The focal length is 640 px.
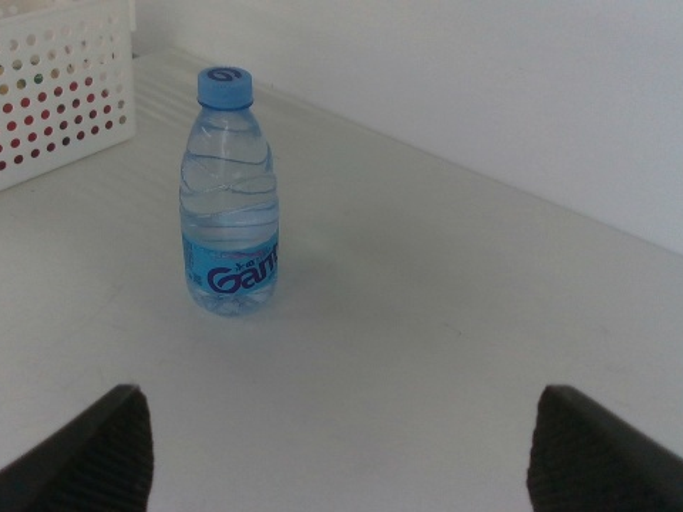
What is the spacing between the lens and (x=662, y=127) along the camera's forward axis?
1.721 ft

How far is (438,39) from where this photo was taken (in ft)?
1.985

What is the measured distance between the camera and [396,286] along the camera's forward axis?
48.8cm

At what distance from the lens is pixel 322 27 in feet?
2.226

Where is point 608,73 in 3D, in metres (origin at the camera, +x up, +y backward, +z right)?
(0.146, -0.531, 0.212)

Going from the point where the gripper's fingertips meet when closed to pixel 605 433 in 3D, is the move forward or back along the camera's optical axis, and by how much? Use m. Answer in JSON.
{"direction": "back", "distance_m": 0.022}

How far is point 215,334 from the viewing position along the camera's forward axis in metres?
0.429

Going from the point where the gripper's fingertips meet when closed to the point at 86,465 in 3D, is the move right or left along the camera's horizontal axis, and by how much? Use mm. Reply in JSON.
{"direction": "left", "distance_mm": 36}

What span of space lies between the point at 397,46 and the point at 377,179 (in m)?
0.136

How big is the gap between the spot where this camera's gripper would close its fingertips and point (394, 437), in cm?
26.8

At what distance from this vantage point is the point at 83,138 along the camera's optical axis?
1.897 ft

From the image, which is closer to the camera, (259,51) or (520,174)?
(520,174)

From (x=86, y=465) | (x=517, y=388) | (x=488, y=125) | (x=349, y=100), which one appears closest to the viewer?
(x=86, y=465)

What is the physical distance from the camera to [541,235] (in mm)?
562

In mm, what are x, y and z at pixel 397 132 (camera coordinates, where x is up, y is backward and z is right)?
(130, -683, 59)

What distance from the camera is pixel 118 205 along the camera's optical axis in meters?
0.540

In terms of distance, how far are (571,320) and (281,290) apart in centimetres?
21.0

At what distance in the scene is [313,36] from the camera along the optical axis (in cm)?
69.2

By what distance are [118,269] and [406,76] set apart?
0.344m

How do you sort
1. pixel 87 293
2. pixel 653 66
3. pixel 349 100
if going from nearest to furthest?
pixel 87 293, pixel 653 66, pixel 349 100

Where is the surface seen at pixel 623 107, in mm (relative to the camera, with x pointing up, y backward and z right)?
(119, -535, 226)

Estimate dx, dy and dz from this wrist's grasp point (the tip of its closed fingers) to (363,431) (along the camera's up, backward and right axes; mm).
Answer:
(-70, -257, 13)

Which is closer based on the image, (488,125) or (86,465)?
(86,465)

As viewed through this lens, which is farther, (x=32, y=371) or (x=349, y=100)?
(x=349, y=100)

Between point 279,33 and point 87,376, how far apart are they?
46.9cm

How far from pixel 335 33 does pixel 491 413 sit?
0.439m

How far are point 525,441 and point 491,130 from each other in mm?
327
